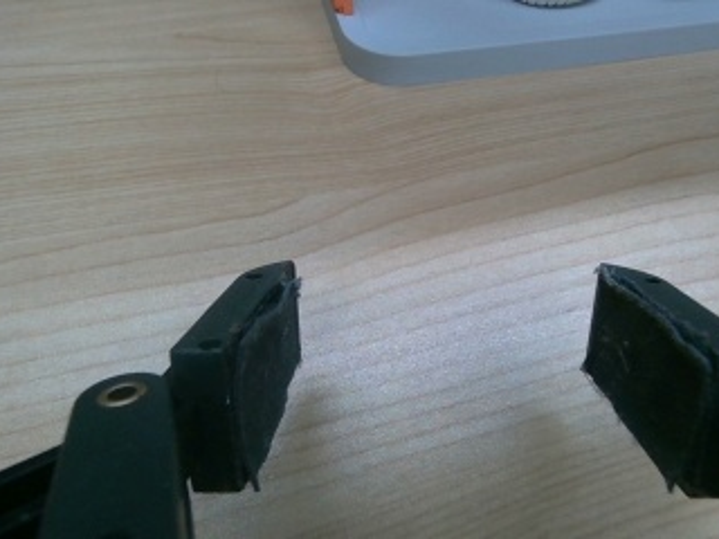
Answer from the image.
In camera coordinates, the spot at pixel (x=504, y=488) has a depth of 10.3 cm.
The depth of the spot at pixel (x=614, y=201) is 14.7 cm.
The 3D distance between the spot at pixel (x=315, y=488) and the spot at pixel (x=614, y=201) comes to 12.0 cm.
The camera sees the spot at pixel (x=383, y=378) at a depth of 11.8 cm.
